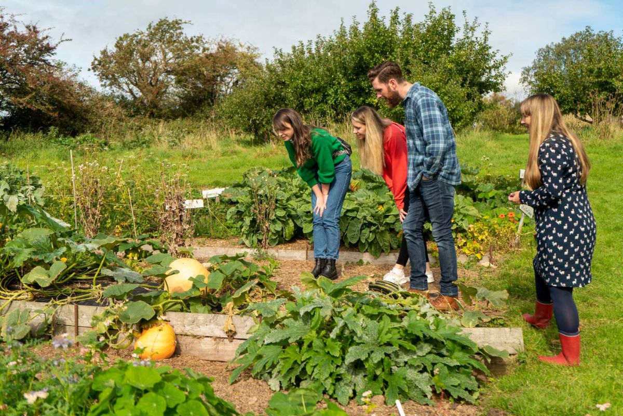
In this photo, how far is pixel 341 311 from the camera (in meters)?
2.85

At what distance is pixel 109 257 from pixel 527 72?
1807 inches

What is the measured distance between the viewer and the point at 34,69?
15.9m

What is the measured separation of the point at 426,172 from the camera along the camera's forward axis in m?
3.57

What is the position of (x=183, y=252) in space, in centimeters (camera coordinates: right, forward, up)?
(-118, 489, -42)

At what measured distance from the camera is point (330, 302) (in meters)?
2.81

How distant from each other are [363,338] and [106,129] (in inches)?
701

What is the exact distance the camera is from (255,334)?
9.64ft

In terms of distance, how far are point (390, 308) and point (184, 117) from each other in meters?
22.2

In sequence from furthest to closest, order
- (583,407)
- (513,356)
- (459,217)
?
(459,217), (513,356), (583,407)

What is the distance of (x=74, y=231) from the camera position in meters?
4.44

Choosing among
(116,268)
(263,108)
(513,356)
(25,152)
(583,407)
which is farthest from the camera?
(263,108)

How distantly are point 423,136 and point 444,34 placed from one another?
15.7 meters

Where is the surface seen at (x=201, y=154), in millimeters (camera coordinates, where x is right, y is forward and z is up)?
(-2782, 13406, 1361)

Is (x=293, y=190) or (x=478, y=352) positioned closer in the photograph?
(x=478, y=352)

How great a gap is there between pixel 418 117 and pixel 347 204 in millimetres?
1890

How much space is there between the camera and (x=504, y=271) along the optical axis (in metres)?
4.93

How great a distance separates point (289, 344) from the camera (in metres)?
2.89

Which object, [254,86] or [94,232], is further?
[254,86]

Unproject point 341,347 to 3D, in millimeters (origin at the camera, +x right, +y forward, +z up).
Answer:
(156, 2721, -717)

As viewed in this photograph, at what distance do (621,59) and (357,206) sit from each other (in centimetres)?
1695

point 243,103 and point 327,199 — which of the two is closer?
point 327,199

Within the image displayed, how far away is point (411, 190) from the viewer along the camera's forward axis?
3.75m
